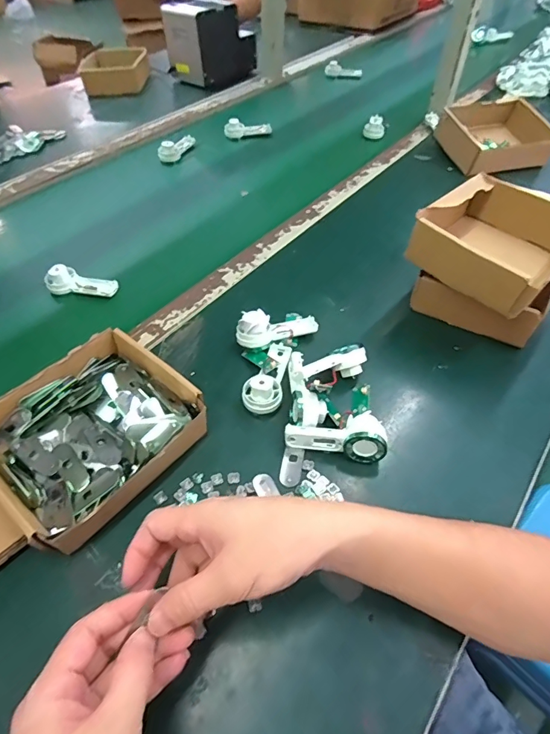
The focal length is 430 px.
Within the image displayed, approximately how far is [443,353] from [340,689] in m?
0.346

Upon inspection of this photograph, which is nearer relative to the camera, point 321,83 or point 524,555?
point 524,555

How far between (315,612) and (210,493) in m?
0.129

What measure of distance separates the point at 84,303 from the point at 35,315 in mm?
62

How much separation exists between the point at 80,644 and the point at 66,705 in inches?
1.10

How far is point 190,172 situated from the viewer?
81.9cm

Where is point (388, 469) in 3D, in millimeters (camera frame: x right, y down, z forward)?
(107, 98, 412)

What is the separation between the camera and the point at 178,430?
38.4cm

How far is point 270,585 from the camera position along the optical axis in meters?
0.257

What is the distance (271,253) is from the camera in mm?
612

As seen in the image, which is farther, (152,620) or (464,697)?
(464,697)

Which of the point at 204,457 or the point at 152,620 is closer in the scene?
the point at 152,620

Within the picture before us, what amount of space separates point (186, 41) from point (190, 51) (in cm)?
1.9

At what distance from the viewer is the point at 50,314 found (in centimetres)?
56.4

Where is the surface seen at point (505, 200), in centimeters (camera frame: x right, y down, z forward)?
(28.3, -20.5, 53.3)

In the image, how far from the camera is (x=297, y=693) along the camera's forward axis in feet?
0.989

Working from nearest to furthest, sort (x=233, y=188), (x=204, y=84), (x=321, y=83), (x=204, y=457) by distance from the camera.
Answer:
(x=204, y=457), (x=233, y=188), (x=204, y=84), (x=321, y=83)

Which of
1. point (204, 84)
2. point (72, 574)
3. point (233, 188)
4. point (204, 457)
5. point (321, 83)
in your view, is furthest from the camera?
point (321, 83)

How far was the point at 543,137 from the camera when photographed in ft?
2.583

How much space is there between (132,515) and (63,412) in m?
0.124

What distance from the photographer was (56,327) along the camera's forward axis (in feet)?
1.862

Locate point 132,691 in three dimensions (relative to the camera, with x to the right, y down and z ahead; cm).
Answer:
(-7.7, 17.5, 23.5)

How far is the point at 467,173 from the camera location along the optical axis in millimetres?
761
